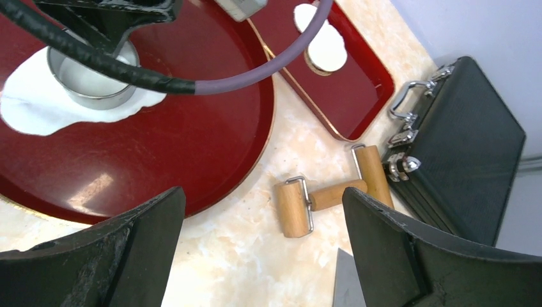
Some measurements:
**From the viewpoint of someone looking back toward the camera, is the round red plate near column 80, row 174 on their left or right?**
Right

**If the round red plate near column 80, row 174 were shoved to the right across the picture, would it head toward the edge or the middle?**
The middle

